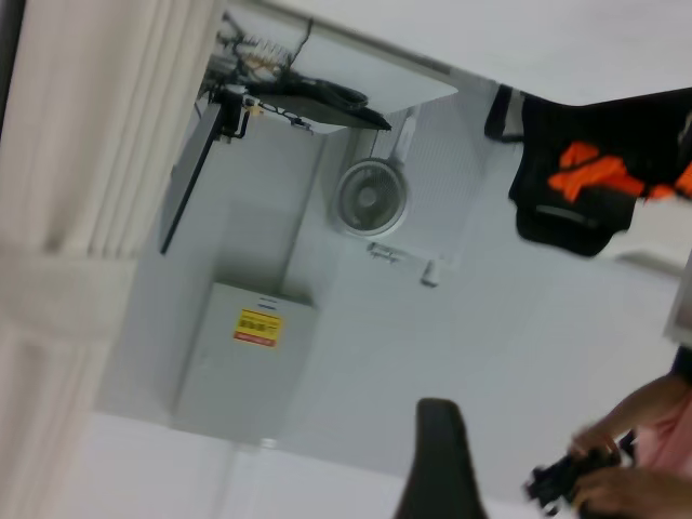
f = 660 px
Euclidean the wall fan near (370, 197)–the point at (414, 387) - 1.00 m
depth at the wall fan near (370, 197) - 2.62 m
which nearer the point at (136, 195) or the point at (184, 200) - the point at (136, 195)
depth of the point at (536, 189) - 2.35 m
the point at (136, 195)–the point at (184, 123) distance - 0.09 m
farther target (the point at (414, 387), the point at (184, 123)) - the point at (414, 387)
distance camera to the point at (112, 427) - 2.90 m
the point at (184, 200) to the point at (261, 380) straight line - 1.48 m
